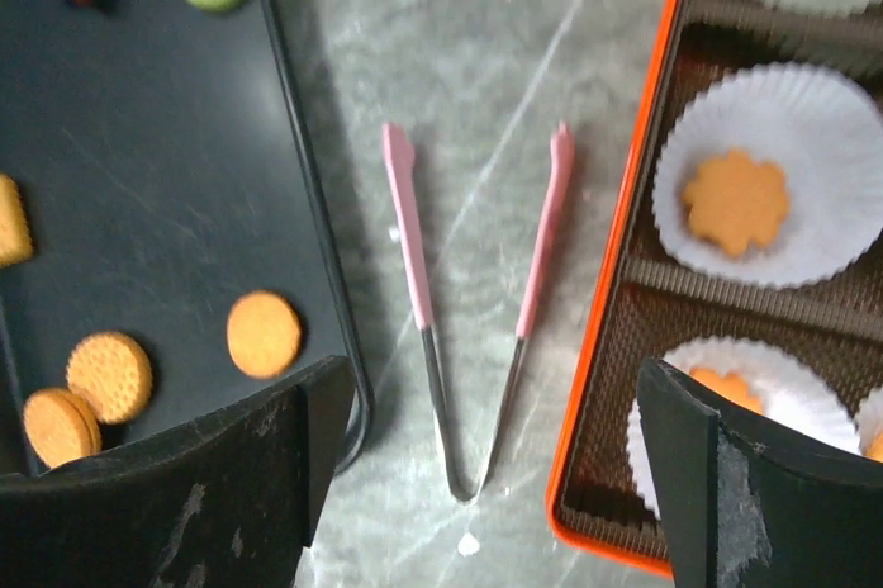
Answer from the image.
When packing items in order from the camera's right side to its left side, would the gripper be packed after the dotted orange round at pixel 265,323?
no
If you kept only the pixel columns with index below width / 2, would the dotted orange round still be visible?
yes
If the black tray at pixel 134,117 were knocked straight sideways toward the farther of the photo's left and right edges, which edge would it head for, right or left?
right
